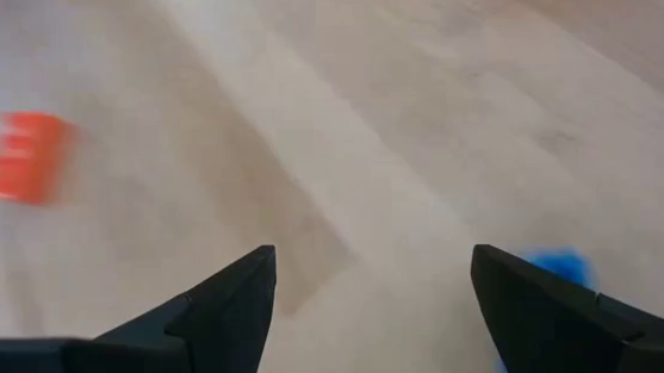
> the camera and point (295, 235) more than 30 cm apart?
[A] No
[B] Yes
A
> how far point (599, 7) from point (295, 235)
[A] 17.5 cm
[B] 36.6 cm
A
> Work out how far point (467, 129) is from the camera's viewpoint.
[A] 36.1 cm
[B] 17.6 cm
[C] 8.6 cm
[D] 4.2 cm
B
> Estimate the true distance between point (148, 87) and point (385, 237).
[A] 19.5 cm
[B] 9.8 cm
A
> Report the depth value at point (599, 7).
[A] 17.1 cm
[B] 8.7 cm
A
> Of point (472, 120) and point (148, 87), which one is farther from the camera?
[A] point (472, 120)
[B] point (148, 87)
B
